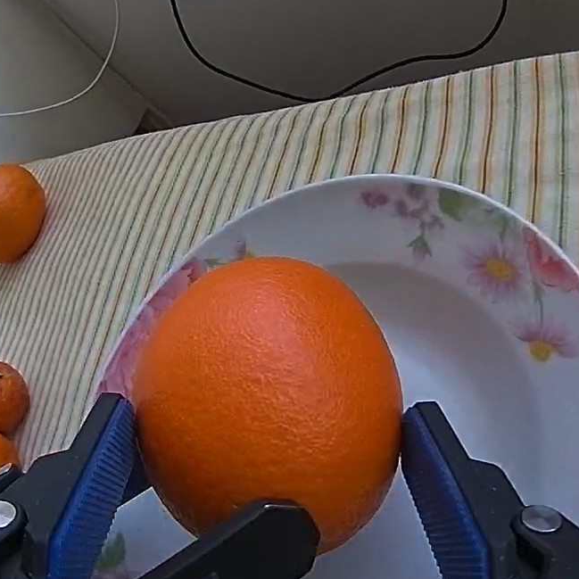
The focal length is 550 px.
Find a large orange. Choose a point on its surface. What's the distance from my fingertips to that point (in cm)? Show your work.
Where the fingertips would meet: pixel (266, 421), depth: about 12.9 cm
Large orange: pixel (266, 388), depth: about 9.7 cm
Forward = object depth - fingertip depth = 9.7 - 12.9 = -3.2 cm
Right of the fingertips: about 0.0 cm
Down from the fingertips: about -1.5 cm
Total distance = sqrt(forward^2 + right^2 + down^2) = sqrt((-3.2)^2 + 0.0^2 + (-1.5)^2) = 3.5 cm
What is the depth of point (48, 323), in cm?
29.7
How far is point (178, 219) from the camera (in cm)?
26.4
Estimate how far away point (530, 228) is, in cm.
12.5
